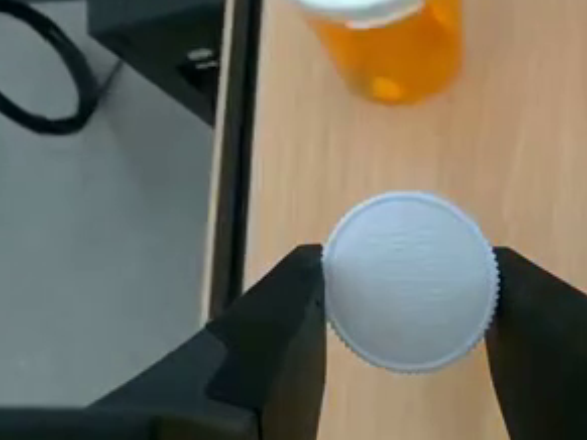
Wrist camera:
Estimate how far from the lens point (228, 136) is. Approx. 22.4 centimeters.
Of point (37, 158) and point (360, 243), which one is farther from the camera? Point (37, 158).
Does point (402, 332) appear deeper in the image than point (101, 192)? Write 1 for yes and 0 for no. 0
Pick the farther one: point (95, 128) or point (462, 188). Point (95, 128).
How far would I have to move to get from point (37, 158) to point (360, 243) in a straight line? Approx. 130.2 centimeters.
